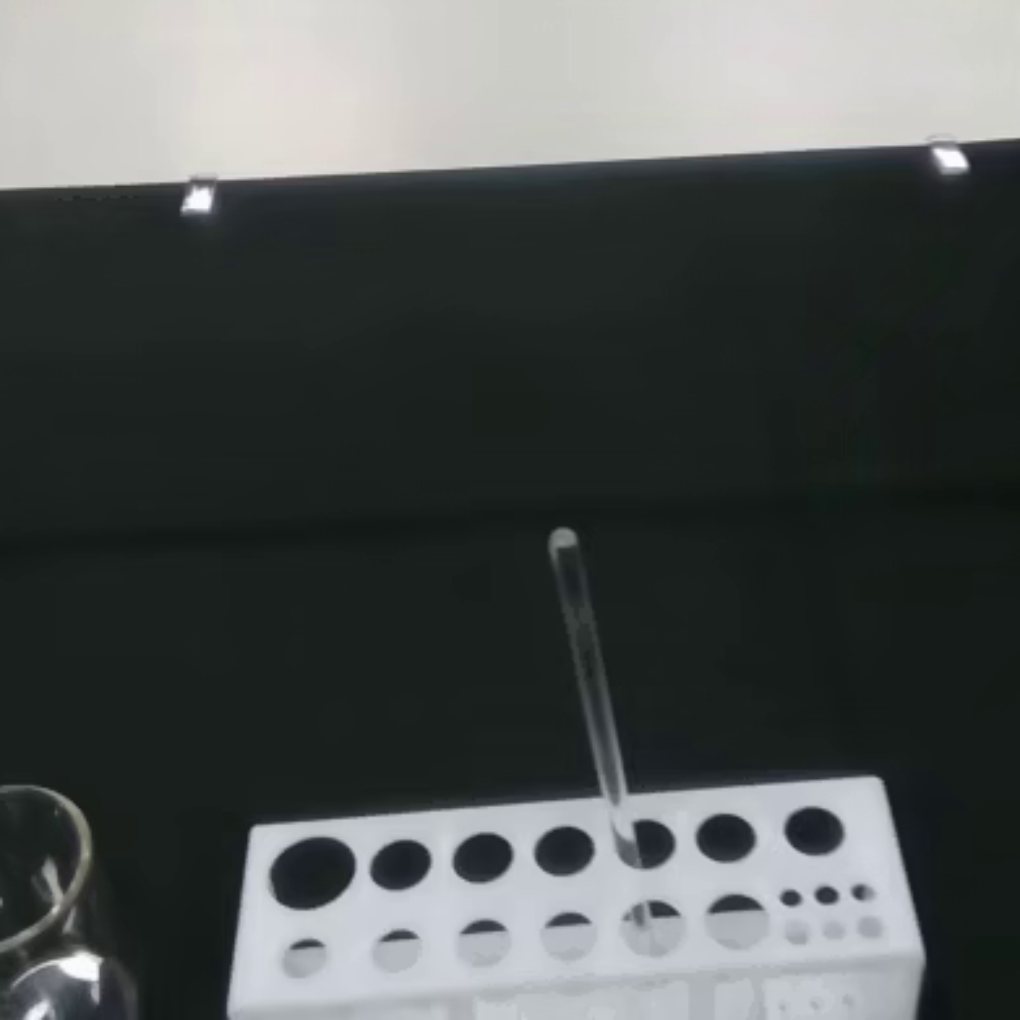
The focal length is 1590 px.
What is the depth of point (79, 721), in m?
0.713
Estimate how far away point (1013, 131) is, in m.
2.442
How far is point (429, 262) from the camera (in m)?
0.986
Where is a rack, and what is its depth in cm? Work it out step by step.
Location: (590, 898)
Opposite edges: (241, 897), (911, 897)
Size in pixels = 911 − 241 = 670 px
True size ≈ 22.8 cm
Depth = focal length × true size / size in pixels = 1590 × 22.8 / 670 = 54.1 cm
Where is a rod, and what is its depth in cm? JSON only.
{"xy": [590, 692], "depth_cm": 49.6}
